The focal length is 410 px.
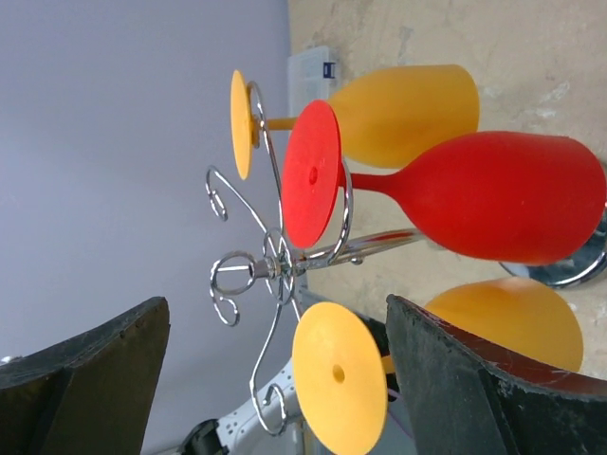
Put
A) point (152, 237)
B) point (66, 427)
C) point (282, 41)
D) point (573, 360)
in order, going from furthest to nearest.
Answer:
point (282, 41) → point (152, 237) → point (573, 360) → point (66, 427)

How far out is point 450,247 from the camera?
9.54 inches

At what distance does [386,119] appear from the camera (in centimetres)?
28.7

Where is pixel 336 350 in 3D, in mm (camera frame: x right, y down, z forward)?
(16, 61, 205)

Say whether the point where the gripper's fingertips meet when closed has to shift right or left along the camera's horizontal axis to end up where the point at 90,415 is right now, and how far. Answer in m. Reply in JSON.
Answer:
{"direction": "left", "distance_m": 0.035}

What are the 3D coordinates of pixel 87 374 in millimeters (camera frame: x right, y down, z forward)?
(-45, 31, 83)

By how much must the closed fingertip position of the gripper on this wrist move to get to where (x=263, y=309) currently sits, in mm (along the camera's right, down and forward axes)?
(-84, 161, 797)

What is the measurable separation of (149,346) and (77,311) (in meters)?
0.763

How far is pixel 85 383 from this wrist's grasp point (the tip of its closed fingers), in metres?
0.074

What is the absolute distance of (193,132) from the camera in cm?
83.8

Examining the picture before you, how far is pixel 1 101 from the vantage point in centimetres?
68.3

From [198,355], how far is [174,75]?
0.591 metres

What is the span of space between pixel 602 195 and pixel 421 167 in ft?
0.346

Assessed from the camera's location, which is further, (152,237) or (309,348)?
(152,237)

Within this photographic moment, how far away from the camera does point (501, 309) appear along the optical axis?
0.247 meters

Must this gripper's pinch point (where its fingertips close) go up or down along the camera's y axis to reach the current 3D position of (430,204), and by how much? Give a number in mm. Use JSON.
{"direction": "up", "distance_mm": 41}

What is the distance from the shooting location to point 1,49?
67.7 centimetres

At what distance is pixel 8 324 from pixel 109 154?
14.34 inches

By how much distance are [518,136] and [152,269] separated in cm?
73.8

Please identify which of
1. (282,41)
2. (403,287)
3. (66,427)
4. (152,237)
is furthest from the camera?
(282,41)

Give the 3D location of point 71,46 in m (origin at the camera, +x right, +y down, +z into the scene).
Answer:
(-0.423, -0.330, 0.726)

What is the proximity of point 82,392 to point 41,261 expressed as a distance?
78.6 cm

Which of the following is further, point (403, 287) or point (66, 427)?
point (403, 287)

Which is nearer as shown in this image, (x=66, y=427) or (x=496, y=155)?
(x=66, y=427)

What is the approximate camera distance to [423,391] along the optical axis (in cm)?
11.1

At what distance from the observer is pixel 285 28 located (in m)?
0.910

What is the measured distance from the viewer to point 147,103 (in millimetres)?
794
